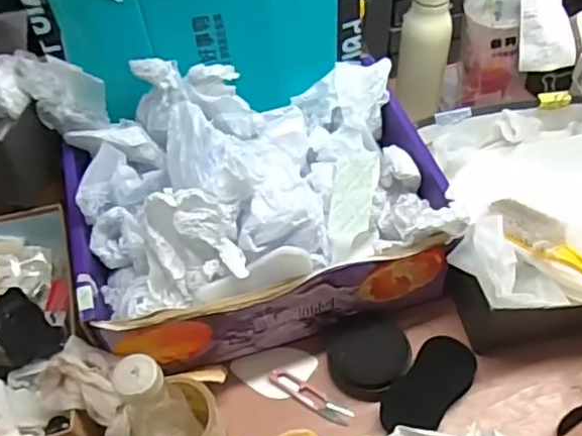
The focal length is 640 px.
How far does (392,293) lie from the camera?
0.715 meters

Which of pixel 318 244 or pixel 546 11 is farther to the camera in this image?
pixel 546 11

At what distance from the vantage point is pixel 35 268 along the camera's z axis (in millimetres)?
777

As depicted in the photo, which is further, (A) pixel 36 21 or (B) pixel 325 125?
(B) pixel 325 125

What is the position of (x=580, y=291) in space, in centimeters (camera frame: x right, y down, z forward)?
(32.0, 8.0, 68.3)

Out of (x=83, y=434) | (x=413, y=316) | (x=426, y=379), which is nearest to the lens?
(x=83, y=434)

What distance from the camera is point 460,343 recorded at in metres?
0.701

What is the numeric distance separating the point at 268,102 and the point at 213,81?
3.71 inches

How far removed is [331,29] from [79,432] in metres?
0.520

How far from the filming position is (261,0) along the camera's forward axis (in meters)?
0.716

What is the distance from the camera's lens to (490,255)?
63.7 cm

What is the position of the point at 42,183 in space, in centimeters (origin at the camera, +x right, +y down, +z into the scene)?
(-30.1, -4.1, 79.7)

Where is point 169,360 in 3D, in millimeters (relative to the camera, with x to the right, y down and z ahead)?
(-130, 154, 684)

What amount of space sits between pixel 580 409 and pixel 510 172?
0.309 metres

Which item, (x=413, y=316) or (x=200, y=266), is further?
(x=413, y=316)

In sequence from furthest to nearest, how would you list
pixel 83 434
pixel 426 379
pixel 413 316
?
pixel 413 316, pixel 426 379, pixel 83 434

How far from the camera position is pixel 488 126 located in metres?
0.861

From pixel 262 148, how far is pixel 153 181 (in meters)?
0.129

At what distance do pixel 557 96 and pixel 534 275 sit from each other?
27.1 cm

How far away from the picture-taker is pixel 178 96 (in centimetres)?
73.1

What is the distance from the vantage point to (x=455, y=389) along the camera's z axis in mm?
679

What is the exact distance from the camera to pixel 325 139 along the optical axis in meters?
0.757

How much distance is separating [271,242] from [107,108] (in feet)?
0.886
